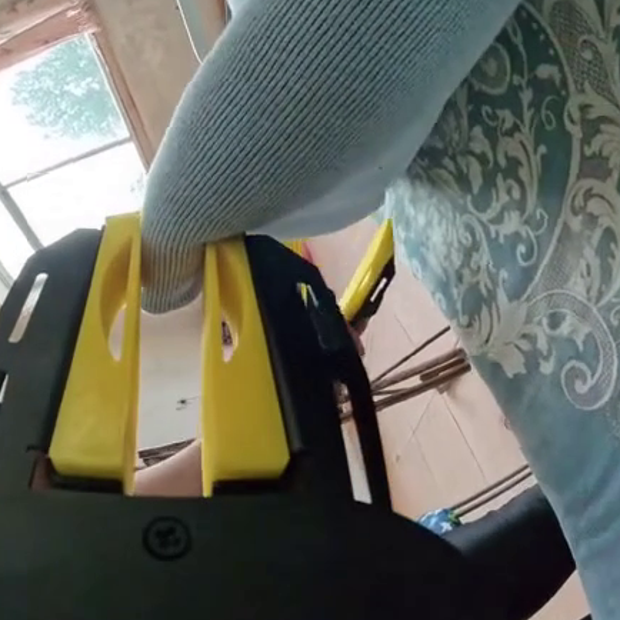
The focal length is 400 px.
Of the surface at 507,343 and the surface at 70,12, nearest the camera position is the surface at 507,343.
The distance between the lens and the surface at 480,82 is 1.2 ft.
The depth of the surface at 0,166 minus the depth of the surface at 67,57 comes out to 2.0 ft.
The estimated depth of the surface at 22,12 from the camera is 8.1 ft.
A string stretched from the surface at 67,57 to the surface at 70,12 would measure 1.8 ft.
